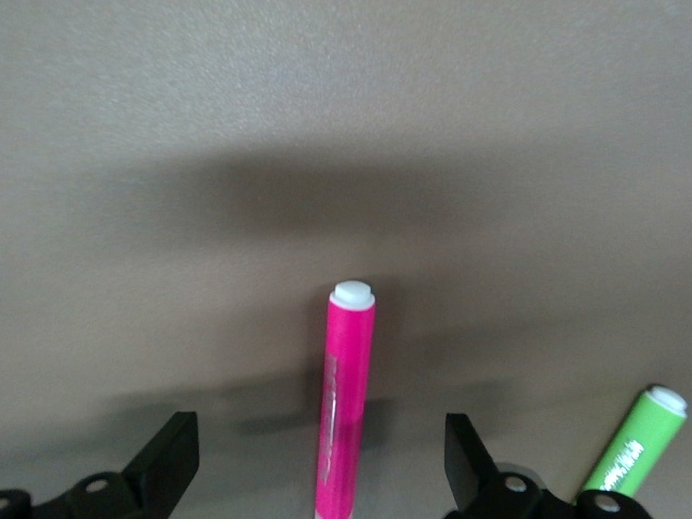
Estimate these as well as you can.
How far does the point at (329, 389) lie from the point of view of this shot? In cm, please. About 15.0 centimeters
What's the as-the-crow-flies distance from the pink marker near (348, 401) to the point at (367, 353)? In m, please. About 0.019 meters
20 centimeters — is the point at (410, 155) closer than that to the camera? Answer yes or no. Yes
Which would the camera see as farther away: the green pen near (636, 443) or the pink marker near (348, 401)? The green pen
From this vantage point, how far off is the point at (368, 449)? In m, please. About 0.171 meters
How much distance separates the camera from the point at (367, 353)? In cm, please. About 14.6 centimeters
